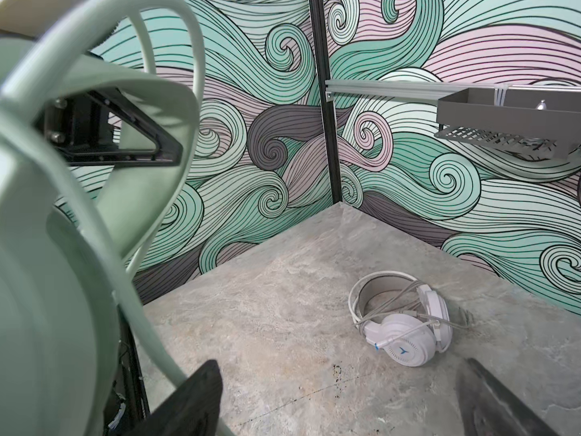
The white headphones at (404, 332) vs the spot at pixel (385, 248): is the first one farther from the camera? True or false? false
